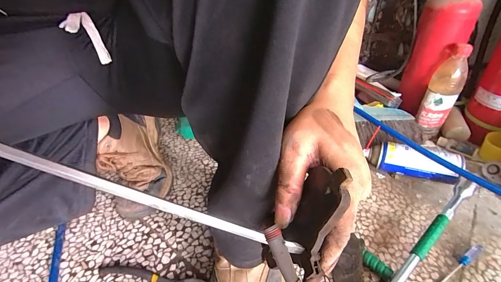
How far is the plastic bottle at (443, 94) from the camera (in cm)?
58.4
